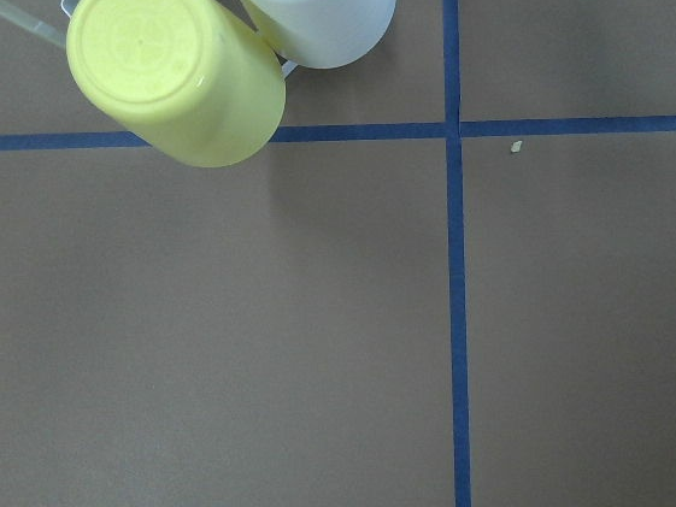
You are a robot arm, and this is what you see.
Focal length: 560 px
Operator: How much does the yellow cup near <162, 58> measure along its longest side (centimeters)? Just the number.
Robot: 9.5
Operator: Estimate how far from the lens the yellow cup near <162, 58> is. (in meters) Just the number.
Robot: 0.199
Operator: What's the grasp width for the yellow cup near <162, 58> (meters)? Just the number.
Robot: 0.057
